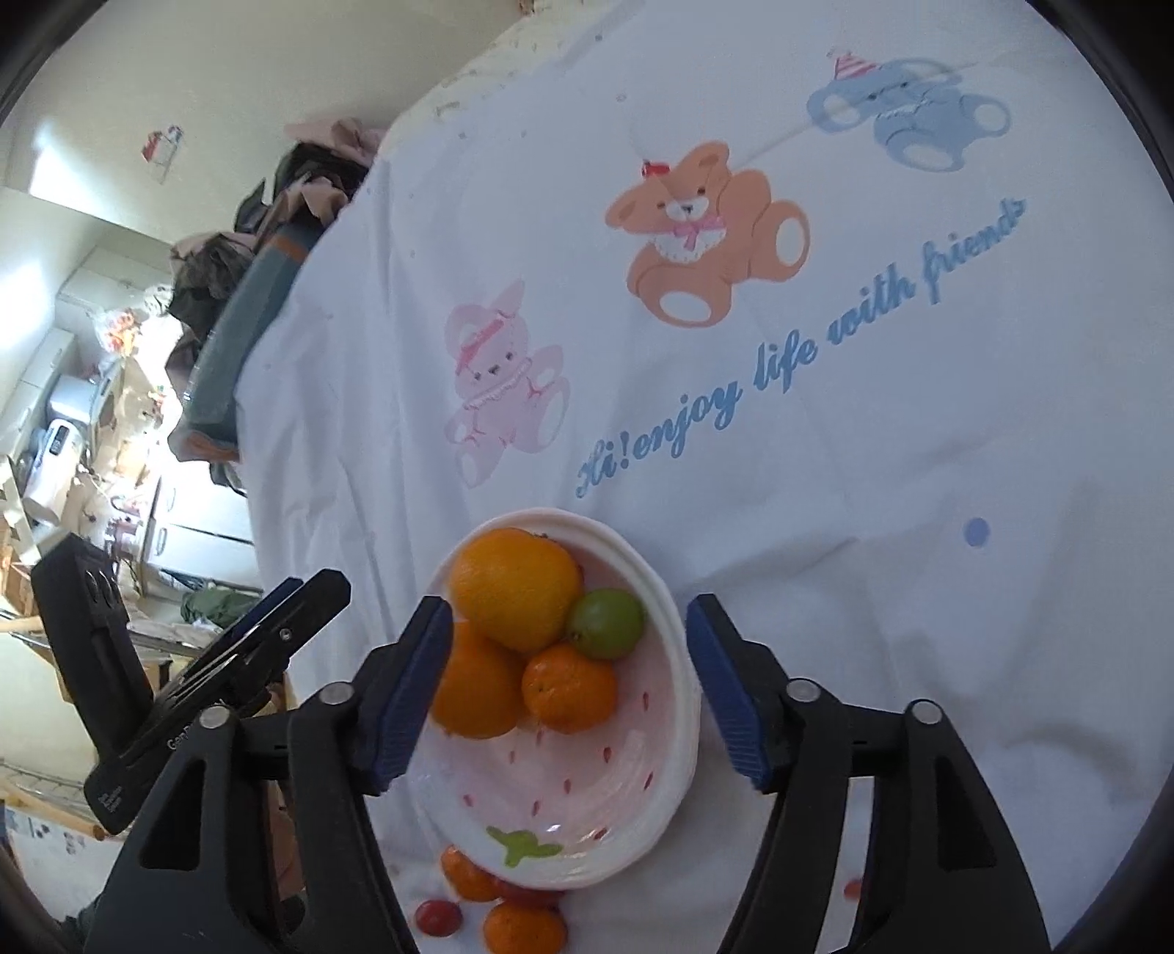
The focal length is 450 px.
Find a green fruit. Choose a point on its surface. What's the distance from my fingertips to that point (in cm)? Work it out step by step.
Where the fingertips would meet: pixel (573, 612), depth ≈ 12.9 cm
Green fruit: pixel (605, 624), depth ≈ 17.8 cm
Forward = object depth - fingertip depth = 17.8 - 12.9 = 4.9 cm
Right of the fingertips ≈ 1.4 cm
Down from the fingertips ≈ 1.9 cm
Total distance = sqrt(forward^2 + right^2 + down^2) = sqrt(4.9^2 + 1.4^2 + 1.9^2) = 5.4 cm
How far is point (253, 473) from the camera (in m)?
0.43
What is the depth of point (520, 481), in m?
0.26
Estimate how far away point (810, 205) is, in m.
0.17
